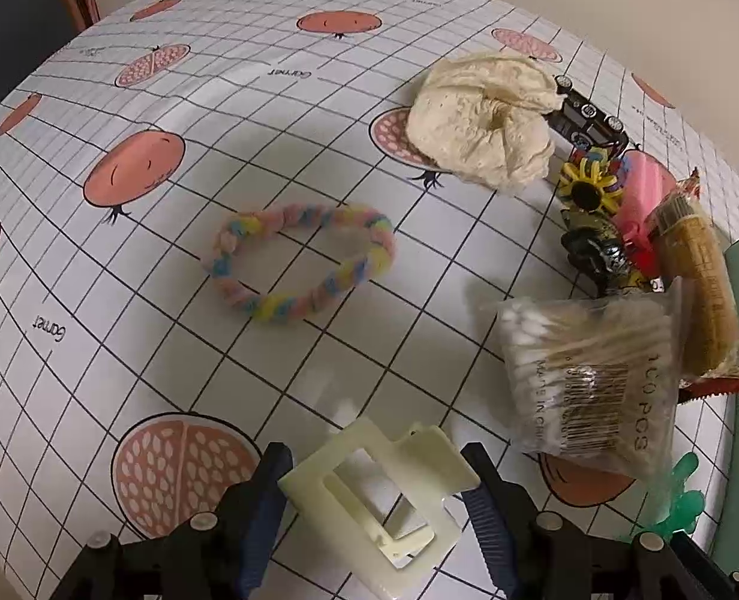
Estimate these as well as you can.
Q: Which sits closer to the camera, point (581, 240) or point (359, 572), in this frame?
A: point (359, 572)
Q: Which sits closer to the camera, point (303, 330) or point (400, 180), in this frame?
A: point (303, 330)
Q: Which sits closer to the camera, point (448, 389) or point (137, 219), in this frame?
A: point (448, 389)
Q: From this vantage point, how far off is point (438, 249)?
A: approx. 17.6 cm
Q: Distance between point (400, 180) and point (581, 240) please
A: approx. 9.9 cm
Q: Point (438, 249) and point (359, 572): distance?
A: approx. 14.2 cm
